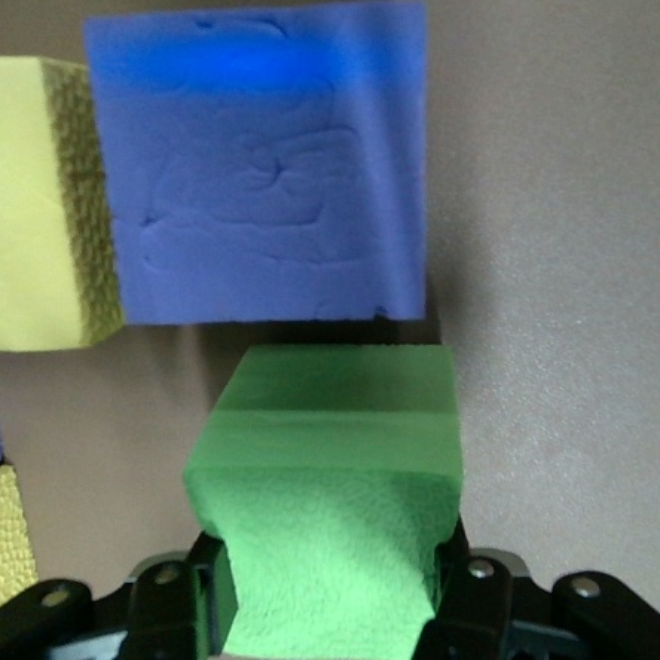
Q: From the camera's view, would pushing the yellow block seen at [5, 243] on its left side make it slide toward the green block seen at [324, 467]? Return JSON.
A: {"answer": "yes"}
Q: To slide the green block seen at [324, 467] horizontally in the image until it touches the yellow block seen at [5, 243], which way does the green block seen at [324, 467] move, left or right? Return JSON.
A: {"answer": "left"}
